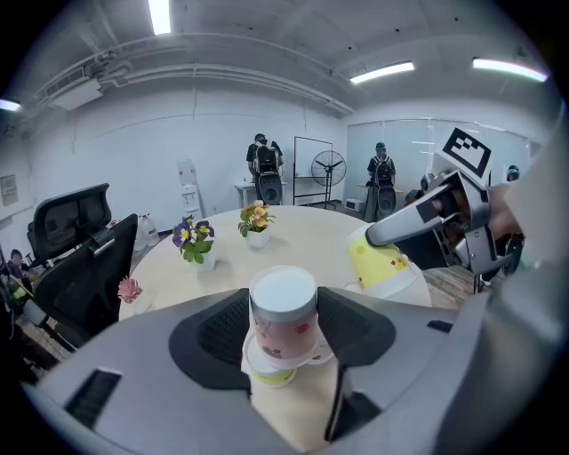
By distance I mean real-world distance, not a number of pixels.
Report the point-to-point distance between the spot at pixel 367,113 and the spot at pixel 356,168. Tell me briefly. About 1.57 metres, straight-line.
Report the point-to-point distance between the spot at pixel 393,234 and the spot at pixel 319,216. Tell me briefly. About 0.62 metres, straight-line.
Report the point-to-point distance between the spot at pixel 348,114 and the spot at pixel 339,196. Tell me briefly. About 2.50 metres, straight-line.
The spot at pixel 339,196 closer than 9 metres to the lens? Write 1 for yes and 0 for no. 1
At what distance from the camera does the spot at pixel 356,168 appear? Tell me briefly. 3.28 metres, roughly.
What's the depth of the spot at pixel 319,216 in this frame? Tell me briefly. Estimated at 0.72 metres.
